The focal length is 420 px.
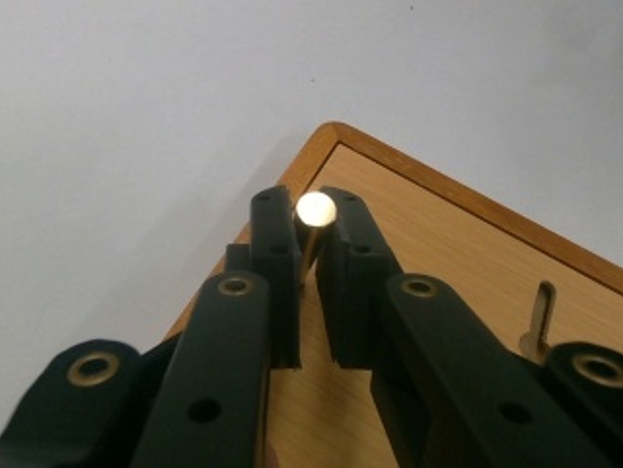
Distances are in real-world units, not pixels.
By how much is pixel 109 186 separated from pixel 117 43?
2.86 inches

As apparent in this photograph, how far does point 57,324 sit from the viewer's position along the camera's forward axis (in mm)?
115

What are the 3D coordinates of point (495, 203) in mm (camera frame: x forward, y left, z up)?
(144, -60, 10)

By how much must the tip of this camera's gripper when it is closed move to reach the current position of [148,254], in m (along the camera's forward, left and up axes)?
(0.024, 0.047, -0.011)

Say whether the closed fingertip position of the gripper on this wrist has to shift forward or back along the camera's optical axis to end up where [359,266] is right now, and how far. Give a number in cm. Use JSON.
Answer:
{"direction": "back", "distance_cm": 2.7}

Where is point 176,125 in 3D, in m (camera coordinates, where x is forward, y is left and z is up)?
(0.158, 0.052, 0.041)

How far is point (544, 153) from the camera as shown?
195mm

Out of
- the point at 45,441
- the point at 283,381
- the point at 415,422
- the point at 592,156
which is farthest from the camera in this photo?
the point at 592,156

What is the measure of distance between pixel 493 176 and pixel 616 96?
4.02 inches

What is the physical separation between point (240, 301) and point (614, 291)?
4.94 inches

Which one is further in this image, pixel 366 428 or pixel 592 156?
pixel 592 156

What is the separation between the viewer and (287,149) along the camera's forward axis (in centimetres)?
16.4

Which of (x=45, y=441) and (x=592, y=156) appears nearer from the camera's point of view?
(x=45, y=441)

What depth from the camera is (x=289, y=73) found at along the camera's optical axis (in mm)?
184

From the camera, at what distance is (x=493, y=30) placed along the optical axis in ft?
0.77

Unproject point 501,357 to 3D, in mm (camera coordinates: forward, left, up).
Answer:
(61, -26, -17)

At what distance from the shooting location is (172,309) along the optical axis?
0.410 ft

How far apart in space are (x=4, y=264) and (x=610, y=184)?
0.775ft

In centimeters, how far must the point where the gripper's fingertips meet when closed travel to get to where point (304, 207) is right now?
1.0

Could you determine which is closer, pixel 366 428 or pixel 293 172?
pixel 366 428

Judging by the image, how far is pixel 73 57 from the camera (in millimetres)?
163

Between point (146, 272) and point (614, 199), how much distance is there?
7.55 inches

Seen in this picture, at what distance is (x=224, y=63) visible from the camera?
179mm

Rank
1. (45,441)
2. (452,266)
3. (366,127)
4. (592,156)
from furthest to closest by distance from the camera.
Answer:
(592,156)
(366,127)
(452,266)
(45,441)

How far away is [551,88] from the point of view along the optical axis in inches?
8.64

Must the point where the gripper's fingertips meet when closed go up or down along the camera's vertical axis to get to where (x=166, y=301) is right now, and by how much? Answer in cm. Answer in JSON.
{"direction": "down", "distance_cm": 2.5}

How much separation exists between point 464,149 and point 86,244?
0.499 ft
